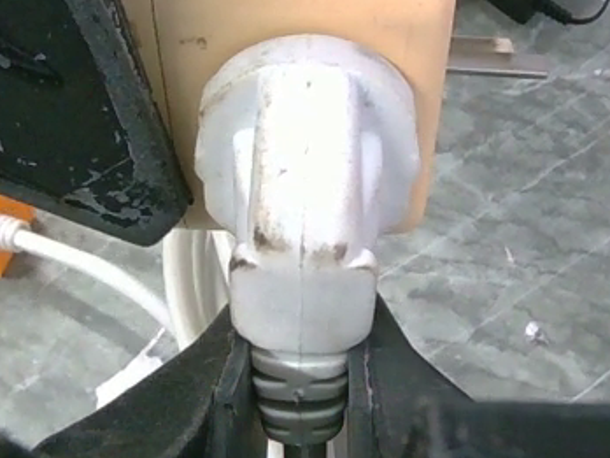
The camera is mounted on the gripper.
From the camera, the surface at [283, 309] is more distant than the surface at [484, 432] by 2.8 inches.
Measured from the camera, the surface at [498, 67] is 12.1 inches away.
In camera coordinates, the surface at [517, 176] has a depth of 11.6 inches.
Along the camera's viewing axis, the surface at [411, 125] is 4.4 inches out.
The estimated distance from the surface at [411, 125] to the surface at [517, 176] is 7.6 inches.
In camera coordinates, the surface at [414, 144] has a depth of 4.5 inches.
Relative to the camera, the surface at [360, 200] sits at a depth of 4.1 inches.
